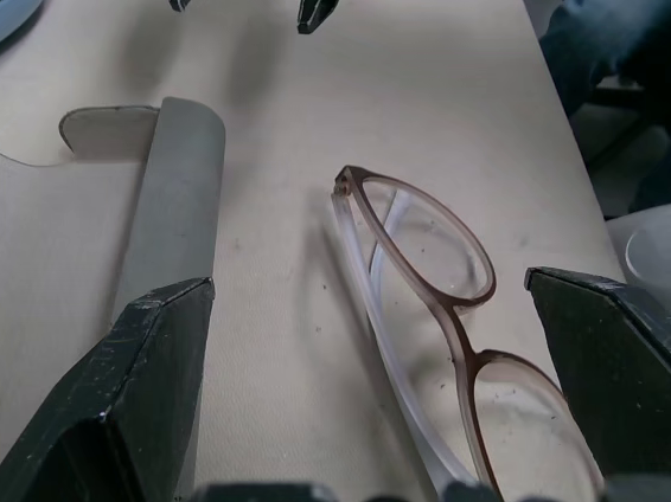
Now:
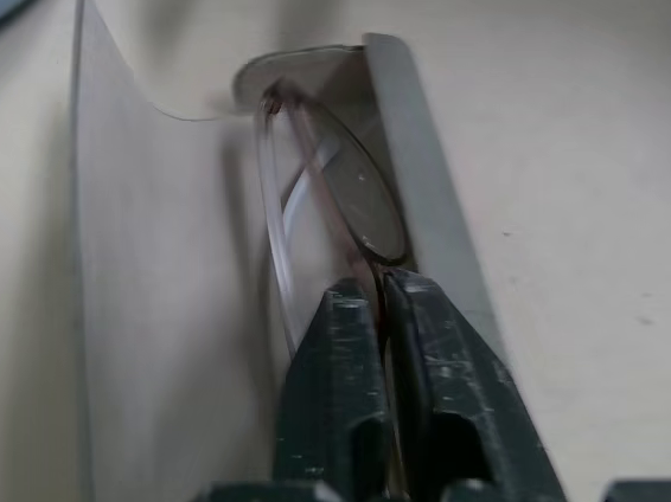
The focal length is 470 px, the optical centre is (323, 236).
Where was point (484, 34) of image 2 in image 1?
[366, 110]
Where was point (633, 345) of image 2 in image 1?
[443, 404]
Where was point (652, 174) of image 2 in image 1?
[501, 242]
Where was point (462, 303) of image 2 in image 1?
[209, 321]
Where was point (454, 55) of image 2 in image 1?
[333, 125]
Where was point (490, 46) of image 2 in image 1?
[368, 120]
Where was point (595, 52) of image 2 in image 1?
[470, 131]
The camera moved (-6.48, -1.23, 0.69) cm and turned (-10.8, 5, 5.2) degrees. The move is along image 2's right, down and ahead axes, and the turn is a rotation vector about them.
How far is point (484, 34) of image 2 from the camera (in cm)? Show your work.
Same point in image 1: (366, 110)
Lens distortion: small
With the camera's turn undone = (366, 110) rotated by (10.8, -5, -5.2) degrees = (310, 8)
Parallax in x = 310 − 484 = -174 px
Pixels from centre = 310 − 323 = -13 px
Depth = (focal length × move right − pixels from centre × move ahead) / parallax = (470 × (-6.48) − (-13) × 0.69) / (-174) = (-3045.6 − (-8.97)) / (-174) = -3036.63 / (-174) = 17.5 cm
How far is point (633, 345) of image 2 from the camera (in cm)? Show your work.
Same point in image 1: (443, 404)
Lens distortion: small
With the camera's turn undone = (443, 404) rotated by (10.8, -5, -5.2) degrees = (406, 298)
Parallax in x = 406 − 633 = -227 px
Pixels from centre = 406 − 323 = 83 px
Depth = (focal length × move right − pixels from centre × move ahead) / parallax = (470 × (-6.48) − 83 × 0.69) / (-227) = (-3045.6 − 57.27) / (-227) = -3102.87 / (-227) = 13.7 cm
